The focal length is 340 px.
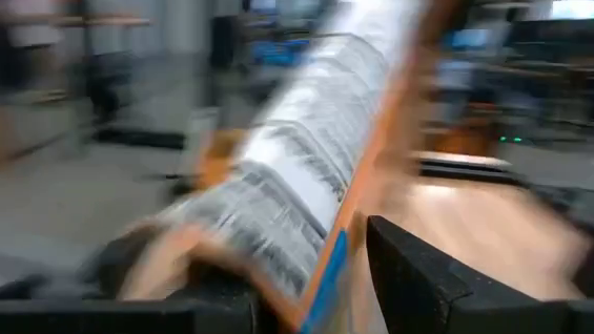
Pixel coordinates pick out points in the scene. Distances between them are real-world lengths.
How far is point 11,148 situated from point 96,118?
7.778ft

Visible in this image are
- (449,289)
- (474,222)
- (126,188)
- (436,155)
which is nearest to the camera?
(449,289)

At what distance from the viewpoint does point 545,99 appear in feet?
12.116

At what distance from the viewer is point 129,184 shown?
225.5 centimetres

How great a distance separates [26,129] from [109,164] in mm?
1005

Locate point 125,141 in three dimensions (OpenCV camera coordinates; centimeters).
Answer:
(-38.7, -5.8, 76.9)

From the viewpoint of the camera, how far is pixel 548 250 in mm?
559

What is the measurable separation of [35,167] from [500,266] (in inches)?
109.42

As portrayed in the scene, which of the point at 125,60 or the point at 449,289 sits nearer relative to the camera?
the point at 449,289

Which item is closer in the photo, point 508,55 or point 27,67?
point 27,67

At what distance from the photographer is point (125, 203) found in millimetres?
2029

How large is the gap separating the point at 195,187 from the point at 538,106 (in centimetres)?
424.7

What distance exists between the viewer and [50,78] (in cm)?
279.1

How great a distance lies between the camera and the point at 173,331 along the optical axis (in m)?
0.035

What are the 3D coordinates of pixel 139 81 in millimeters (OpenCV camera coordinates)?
(-1611, -874, 3481)

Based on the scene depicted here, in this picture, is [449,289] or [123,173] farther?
[123,173]

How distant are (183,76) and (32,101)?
1963 millimetres

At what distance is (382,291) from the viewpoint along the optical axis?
0.091 meters

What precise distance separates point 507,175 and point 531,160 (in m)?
3.149

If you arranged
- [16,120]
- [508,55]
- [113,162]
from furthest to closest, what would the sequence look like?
[508,55]
[16,120]
[113,162]

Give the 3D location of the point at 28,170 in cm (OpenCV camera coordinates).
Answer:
(-179.5, 2.5, 226.5)

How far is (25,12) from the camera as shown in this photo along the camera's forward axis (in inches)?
88.43

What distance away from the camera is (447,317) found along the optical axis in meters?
0.060
